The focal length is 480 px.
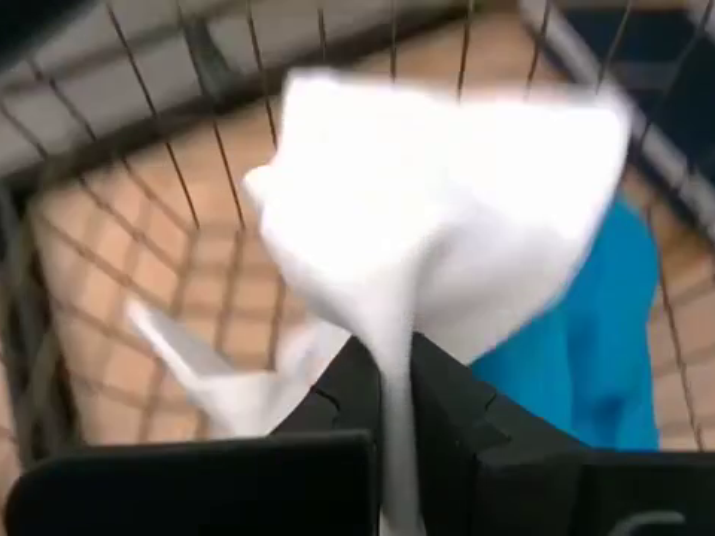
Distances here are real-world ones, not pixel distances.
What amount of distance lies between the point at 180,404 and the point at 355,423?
0.203 meters

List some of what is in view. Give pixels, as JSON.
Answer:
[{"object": "white cloth", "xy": [456, 194]}]

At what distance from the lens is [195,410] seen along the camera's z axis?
0.239 m

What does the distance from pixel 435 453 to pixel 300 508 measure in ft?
0.144

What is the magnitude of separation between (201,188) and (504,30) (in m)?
0.237

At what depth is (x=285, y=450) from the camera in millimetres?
36

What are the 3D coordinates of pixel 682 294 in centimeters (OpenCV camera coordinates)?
(17.8, 1.4, 26.2)

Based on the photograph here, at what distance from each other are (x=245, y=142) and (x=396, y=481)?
27.4 centimetres

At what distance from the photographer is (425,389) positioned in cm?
8.0

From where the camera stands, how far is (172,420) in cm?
23.7

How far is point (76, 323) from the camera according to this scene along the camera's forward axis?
261 mm

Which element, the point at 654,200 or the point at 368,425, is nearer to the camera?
the point at 368,425

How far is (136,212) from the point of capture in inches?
11.59

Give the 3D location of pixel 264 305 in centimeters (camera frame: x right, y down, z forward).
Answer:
(-5.1, 2.1, 26.5)

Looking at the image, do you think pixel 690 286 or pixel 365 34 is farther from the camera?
pixel 365 34

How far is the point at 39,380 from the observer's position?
0.803ft

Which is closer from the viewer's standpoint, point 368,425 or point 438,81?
point 368,425

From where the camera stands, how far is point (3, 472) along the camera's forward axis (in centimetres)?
22.5
